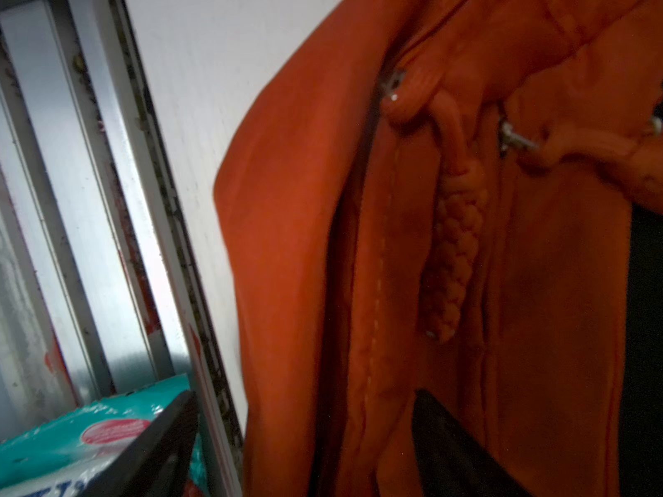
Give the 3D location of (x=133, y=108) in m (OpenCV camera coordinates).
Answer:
(-0.083, -0.055, 0.108)

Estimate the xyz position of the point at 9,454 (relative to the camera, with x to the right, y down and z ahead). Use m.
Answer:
(-0.119, 0.071, 0.092)

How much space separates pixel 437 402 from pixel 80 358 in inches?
5.89

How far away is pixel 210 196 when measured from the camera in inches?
4.46

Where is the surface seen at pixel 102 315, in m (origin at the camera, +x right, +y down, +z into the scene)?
(-0.104, 0.028, 0.116)

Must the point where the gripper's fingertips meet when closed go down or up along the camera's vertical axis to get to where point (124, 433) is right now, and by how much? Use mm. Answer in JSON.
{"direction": "down", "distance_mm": 19}

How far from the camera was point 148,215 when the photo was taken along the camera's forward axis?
112 millimetres

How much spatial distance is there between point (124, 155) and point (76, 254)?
1.84 inches

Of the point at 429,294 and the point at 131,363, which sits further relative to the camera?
the point at 131,363

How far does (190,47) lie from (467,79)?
0.102 meters

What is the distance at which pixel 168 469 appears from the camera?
7.8cm

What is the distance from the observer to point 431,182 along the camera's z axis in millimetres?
76

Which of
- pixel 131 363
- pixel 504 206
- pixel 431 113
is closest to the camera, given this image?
pixel 431 113

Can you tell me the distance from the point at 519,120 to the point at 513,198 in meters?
0.022

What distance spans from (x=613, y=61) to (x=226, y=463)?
0.203 m

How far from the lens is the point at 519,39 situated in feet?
0.270

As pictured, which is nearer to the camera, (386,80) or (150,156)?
(386,80)

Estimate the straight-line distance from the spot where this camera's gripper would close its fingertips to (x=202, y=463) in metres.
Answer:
0.061

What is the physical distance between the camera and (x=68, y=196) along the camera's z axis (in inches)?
4.27

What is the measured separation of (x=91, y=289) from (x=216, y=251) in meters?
0.059

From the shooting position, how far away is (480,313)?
0.333 feet

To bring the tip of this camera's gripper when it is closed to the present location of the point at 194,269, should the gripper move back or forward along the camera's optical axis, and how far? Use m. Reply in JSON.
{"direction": "forward", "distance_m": 0.025}

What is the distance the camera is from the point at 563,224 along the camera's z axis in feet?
0.328

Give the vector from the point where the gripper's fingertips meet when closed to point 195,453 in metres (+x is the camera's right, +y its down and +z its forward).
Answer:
(-0.047, 0.030, 0.016)

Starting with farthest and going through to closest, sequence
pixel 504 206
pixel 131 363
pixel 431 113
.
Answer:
1. pixel 131 363
2. pixel 504 206
3. pixel 431 113

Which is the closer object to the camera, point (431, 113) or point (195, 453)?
point (431, 113)

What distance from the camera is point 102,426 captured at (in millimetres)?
100
